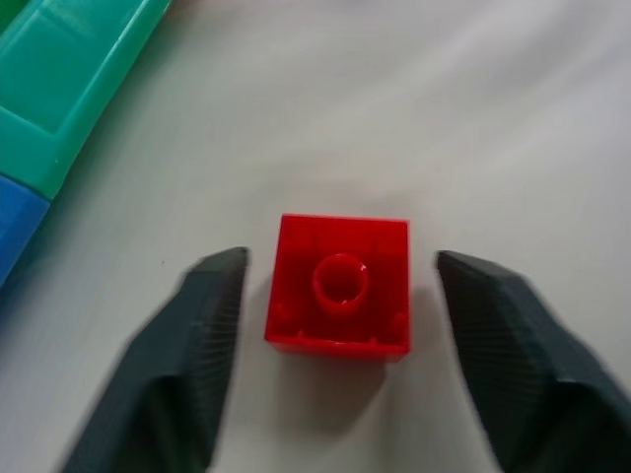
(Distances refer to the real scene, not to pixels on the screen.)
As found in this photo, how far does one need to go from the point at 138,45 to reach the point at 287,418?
0.136 metres

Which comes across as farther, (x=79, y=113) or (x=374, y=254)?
(x=79, y=113)

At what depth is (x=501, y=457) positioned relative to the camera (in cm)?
7.2

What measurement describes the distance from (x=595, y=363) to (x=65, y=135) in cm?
14.5

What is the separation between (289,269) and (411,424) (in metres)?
0.050

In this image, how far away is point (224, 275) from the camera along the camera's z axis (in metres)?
0.079

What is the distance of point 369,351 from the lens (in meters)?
0.090

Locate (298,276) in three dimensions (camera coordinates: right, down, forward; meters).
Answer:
(-0.004, 0.010, 0.106)

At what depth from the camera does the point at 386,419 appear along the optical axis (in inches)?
3.90

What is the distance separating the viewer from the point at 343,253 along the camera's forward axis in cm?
9.8

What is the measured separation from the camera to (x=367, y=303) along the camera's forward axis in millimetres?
102

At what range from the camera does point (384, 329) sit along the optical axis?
10.0cm

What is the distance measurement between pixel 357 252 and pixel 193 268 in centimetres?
4.3

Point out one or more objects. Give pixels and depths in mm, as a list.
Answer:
- red block (339, 285): 103 mm

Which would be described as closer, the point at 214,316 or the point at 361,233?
the point at 214,316

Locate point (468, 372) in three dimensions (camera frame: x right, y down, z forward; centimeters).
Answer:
(3.6, 3.2, 9.0)

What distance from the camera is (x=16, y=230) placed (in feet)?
0.356

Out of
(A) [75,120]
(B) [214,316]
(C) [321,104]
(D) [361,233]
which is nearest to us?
(B) [214,316]
